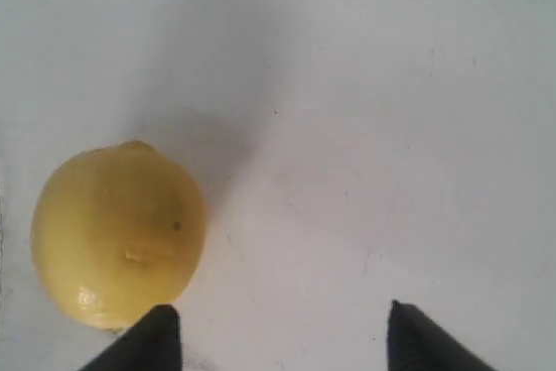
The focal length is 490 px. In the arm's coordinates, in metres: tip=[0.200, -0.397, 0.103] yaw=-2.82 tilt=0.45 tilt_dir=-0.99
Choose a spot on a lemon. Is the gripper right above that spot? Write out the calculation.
Lemon: pixel (121, 217)
Going straight down, the gripper lands at: (305, 302)
Offset right in the image ≈ -0.053 m
Offset up in the image ≈ 0.031 m
Image right, in the arm's axes = (cos(yaw), sin(yaw)) = (cos(-2.82), sin(-2.82)) = (-0.949, -0.316)
Image up, in the arm's axes = (-sin(yaw), cos(yaw)) = (0.316, -0.949)
Move = offset right × image right + offset up × image up = -0.053 × (-0.949, -0.316) + 0.031 × (0.316, -0.949) = (0.060, -0.013) m
Goal = tip + move = (0.200, -0.397) + (0.060, -0.013) = (0.260, -0.410) m
Length of the move = √(0.060² + (-0.013)²) = 0.061 m
Lined up (within 0.02 m)? 0.061 ≥ 0.02, so no
